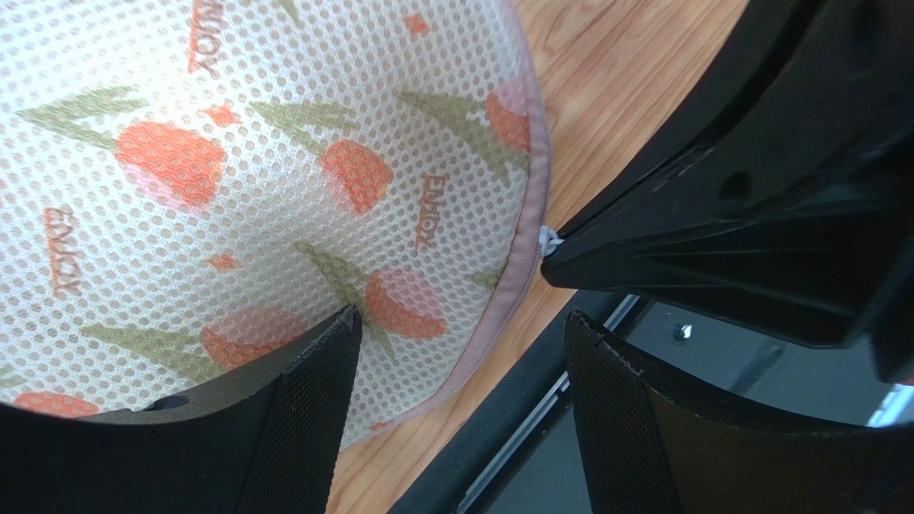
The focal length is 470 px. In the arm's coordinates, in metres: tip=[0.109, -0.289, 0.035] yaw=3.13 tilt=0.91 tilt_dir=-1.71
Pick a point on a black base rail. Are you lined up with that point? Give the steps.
Black base rail: pixel (503, 428)
Going straight down, the gripper lands at: (460, 320)
Gap right in the image ≈ 0.023 m
Gap up in the image ≈ -0.047 m
Image right, in the arm's axes = (cos(yaw), sin(yaw)) = (cos(3.13), sin(3.13)) = (-1.000, 0.012)
Image up, in the arm's axes = (-sin(yaw), cos(yaw)) = (-0.012, -1.000)
Move = gap right × image right + gap up × image up = 0.023 × (-1.000, 0.012) + (-0.047) × (-0.012, -1.000) = (-0.022, 0.047) m
New position = tip + move = (0.109, -0.289) + (-0.022, 0.047) = (0.087, -0.242) m
Distance to move = √((-0.022)² + 0.047²) = 0.052 m
Lined up (within 0.02 m)? 0.052 ≥ 0.02, so no
